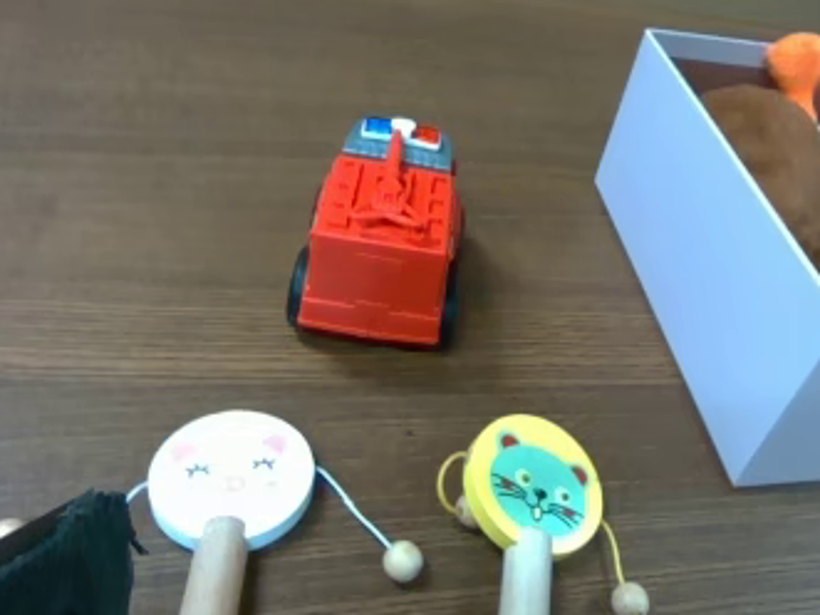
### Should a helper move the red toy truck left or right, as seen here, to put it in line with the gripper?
right

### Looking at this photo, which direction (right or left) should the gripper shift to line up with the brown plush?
right

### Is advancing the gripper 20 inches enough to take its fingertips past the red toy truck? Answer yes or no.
Yes

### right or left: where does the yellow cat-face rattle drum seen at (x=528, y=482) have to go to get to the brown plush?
right

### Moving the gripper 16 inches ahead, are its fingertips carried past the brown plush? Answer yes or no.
Yes

